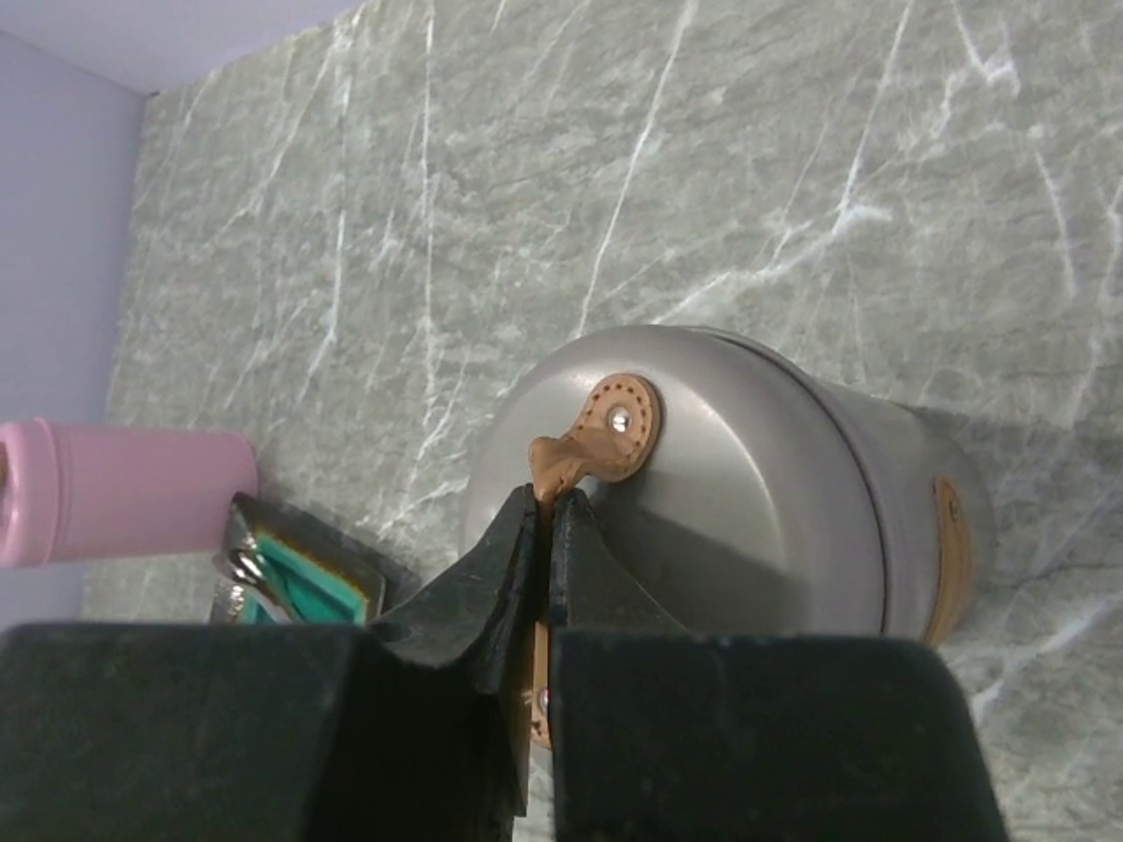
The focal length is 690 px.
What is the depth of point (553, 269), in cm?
39.3
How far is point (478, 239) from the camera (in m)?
0.43
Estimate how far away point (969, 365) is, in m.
0.26
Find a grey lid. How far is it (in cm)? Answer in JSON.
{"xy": [746, 521], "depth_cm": 12.5}
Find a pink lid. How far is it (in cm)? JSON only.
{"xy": [28, 483], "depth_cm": 46.0}
